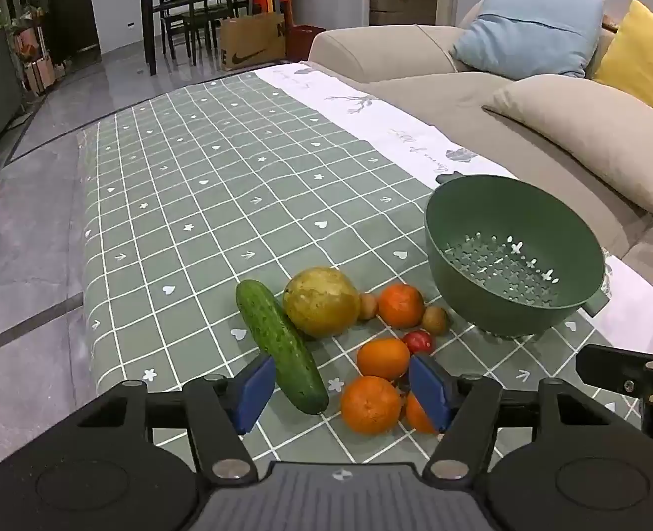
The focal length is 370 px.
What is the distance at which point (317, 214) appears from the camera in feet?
1.536

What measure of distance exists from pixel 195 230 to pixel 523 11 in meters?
1.153

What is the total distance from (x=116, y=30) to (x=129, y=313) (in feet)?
16.088

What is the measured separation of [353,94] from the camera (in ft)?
2.536

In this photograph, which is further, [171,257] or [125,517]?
[171,257]

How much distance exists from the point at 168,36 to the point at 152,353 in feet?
11.708

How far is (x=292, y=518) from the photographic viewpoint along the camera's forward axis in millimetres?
46

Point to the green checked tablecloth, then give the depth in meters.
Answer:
(200,199), 0.504 meters

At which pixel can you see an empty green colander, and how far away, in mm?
(513, 254), 413 mm

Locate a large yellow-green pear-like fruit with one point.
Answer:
(322, 301)

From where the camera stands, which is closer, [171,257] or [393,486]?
[393,486]

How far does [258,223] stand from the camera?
1.513 feet

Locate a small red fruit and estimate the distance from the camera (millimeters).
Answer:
(418, 341), 309 millimeters

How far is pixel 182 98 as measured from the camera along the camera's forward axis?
816 millimetres

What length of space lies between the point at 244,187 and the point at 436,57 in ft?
2.730

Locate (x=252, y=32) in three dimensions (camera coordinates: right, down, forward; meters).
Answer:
(-0.524, -1.609, 2.166)

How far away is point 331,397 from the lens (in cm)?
30.1

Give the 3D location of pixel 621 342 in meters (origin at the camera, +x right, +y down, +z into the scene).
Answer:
(0.332, 0.086, 0.314)

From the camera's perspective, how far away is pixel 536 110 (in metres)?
0.599

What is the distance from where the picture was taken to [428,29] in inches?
41.07

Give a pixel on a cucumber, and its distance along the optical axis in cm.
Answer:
[280,344], 29.9 cm

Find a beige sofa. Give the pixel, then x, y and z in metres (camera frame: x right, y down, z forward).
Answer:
(447, 110), at (0.255, -0.331, 0.712)

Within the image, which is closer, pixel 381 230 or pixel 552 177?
pixel 381 230
